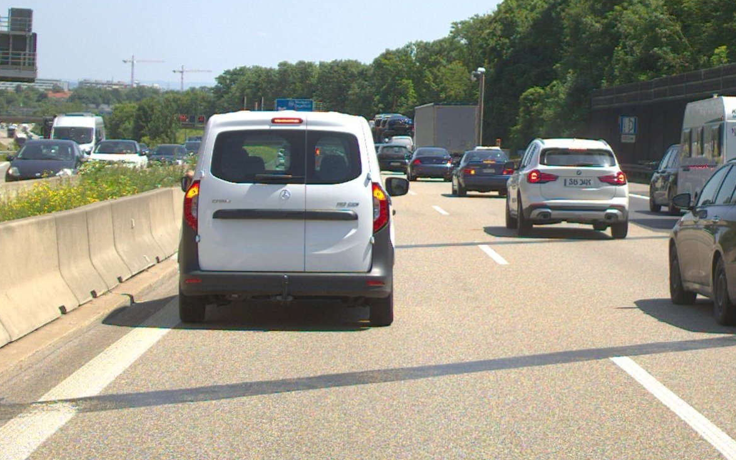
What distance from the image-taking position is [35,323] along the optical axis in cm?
1556

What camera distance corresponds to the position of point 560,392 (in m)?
13.4

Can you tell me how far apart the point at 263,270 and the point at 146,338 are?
3.42 ft

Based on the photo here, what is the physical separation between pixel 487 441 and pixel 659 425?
3.88 feet

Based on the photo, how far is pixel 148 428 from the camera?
1140 centimetres

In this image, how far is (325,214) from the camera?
660 inches

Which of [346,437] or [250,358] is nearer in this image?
[346,437]

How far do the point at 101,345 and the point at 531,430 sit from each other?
5.19 meters

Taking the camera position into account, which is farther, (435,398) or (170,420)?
(435,398)

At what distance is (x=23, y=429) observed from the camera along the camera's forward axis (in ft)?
37.1

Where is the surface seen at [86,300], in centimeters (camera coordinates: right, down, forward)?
(-234, 58, 1787)

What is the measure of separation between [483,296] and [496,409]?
31.0 ft

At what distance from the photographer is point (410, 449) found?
1078 centimetres

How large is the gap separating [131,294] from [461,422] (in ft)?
28.2

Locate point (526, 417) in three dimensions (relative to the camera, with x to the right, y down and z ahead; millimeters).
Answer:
(889, 1045, 12042)

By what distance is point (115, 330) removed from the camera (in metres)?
17.2

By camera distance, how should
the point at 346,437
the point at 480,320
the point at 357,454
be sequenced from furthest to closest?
the point at 480,320, the point at 346,437, the point at 357,454

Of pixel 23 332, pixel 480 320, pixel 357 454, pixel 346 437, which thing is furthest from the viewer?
pixel 480 320

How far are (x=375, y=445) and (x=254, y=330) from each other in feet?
21.9

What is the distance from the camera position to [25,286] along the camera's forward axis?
15.8 meters

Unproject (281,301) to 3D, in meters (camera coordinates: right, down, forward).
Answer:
(-0.68, 0.55, 16.78)

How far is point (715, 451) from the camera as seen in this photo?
35.3 feet
